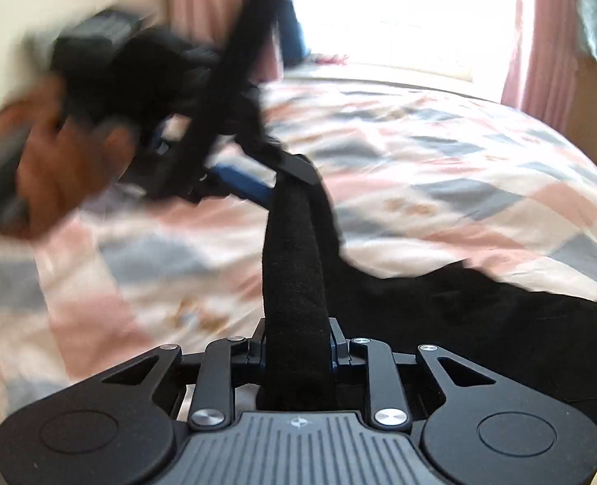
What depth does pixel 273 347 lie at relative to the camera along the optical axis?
3.62 inches

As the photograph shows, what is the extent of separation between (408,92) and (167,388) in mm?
1212

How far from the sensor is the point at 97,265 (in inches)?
13.41

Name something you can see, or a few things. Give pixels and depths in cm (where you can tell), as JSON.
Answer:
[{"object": "garment", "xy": [488, 328], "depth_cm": 24.6}, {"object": "window", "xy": [390, 19]}, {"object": "bed", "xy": [447, 151], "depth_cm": 62.8}]

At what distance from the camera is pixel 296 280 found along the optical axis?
10.6 cm

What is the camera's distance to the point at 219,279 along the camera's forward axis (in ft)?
1.090

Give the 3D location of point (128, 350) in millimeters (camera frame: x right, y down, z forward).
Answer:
(-169, 104, 258)

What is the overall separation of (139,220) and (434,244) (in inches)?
16.81

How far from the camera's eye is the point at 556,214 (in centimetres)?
40.6

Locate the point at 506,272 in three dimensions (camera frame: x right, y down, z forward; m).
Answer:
(0.270, 0.036, 0.333)

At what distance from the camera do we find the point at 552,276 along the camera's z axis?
0.318 meters

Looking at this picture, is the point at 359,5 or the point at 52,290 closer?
the point at 52,290

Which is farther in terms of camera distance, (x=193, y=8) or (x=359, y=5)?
(x=359, y=5)

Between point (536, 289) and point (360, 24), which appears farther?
point (360, 24)

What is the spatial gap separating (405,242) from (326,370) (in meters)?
0.319

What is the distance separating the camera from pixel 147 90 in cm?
14.1

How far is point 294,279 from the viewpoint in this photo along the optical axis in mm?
106

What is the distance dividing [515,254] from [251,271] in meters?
0.366
